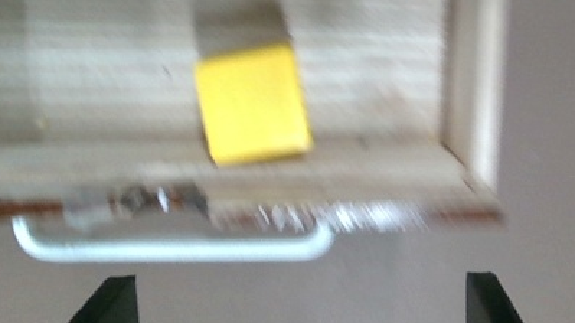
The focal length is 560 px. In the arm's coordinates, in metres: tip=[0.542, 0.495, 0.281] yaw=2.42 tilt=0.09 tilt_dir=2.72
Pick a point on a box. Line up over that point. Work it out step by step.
Box: pixel (254, 105)
Going straight down, the gripper lands at: (296, 176)
Offset right in the picture ≈ -0.020 m
Offset up in the picture ≈ 0.036 m
Picture right, in the arm's axes = (cos(yaw), sin(yaw)) = (cos(2.42), sin(2.42)) = (-0.751, 0.661)
Picture up, in the arm's axes = (-sin(yaw), cos(yaw)) = (-0.661, -0.751)
Move = offset right × picture right + offset up × picture up = -0.020 × (-0.751, 0.661) + 0.036 × (-0.661, -0.751) = (-0.009, -0.040) m
New position = tip + move = (0.542, 0.495) + (-0.009, -0.040) = (0.533, 0.455) m
Distance to move = √((-0.009)² + (-0.040)²) = 0.041 m
Lined up to begin with (within 0.02 m)? 0.041 ≥ 0.02, so no
